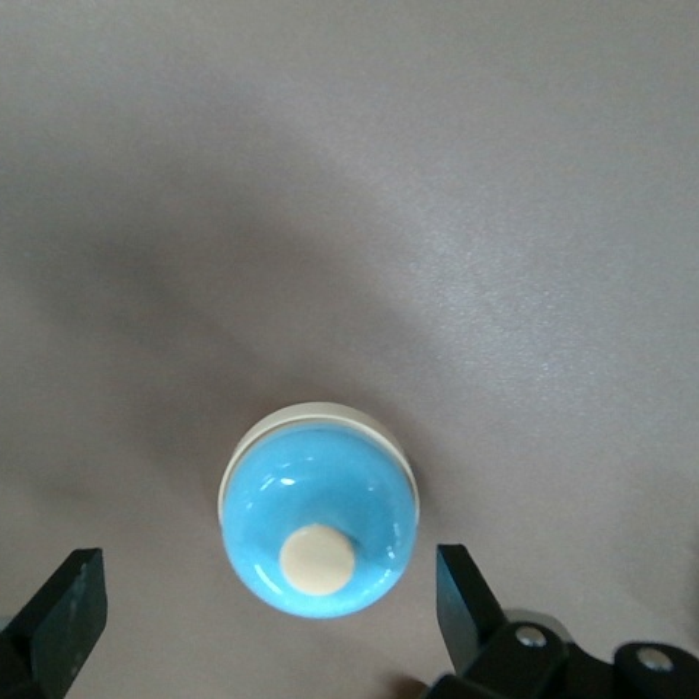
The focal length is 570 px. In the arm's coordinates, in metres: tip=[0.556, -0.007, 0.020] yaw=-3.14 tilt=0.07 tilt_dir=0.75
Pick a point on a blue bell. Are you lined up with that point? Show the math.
Blue bell: pixel (319, 526)
Where the gripper would land: (270, 556)
Offset right in the picture: about 0.015 m
Offset up in the picture: about 0.017 m
Picture right, in the arm's axes = (cos(yaw), sin(yaw)) = (cos(-3.14), sin(-3.14)) = (-1.000, -0.002)
Picture up, in the arm's axes = (-sin(yaw), cos(yaw)) = (0.002, -1.000)
Move = offset right * picture right + offset up * picture up = 0.015 * (-1.000, -0.002) + 0.017 * (0.002, -1.000) = (-0.015, -0.017) m
Target = tip + move = (0.556, -0.007) + (-0.015, -0.017) = (0.541, -0.024) m
Length of the move = sqrt((-0.015)^2 + (-0.017)^2) = 0.023 m
Lined up (within 0.02 m)? 0.023 >= 0.02, so no
